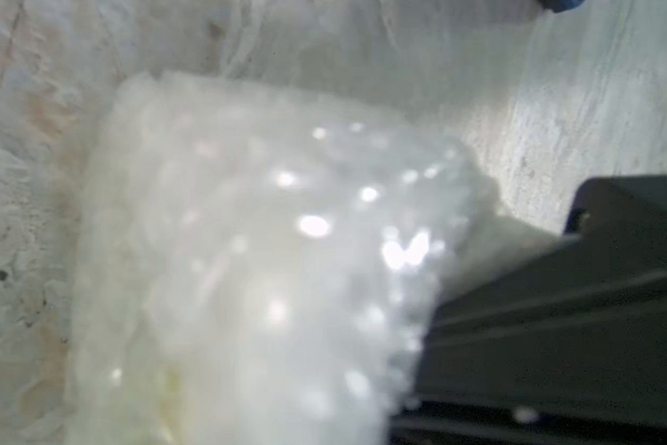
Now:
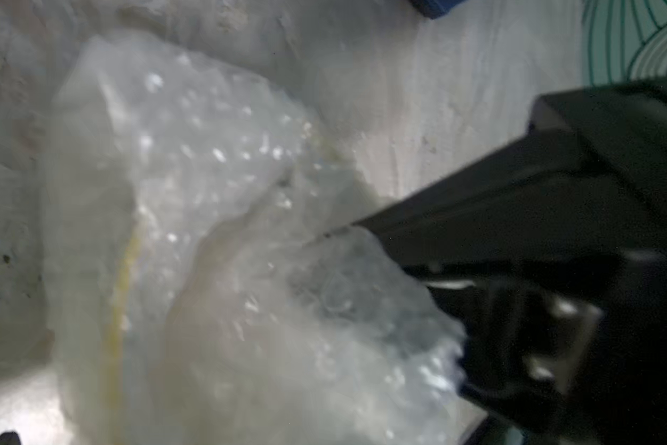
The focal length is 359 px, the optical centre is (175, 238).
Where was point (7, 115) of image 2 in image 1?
[18, 83]
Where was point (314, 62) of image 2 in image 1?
[411, 52]
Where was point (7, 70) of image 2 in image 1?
[23, 21]
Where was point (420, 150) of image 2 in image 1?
[517, 173]
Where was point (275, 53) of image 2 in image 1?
[366, 36]
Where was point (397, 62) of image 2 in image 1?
[506, 63]
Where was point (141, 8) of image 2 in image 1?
out of view
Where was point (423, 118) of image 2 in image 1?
[525, 135]
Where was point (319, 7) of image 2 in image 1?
out of view
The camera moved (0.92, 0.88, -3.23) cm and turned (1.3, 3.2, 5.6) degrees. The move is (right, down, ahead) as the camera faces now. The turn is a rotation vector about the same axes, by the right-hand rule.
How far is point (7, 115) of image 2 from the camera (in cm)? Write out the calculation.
Same point in image 1: (18, 83)
Lens distortion: small, but non-square pixels can throw off triangulation
Depth ≈ 11.6 cm
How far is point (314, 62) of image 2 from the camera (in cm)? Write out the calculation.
Same point in image 1: (411, 52)
Lens distortion: small, but non-square pixels can throw off triangulation
Depth ≈ 18.6 cm
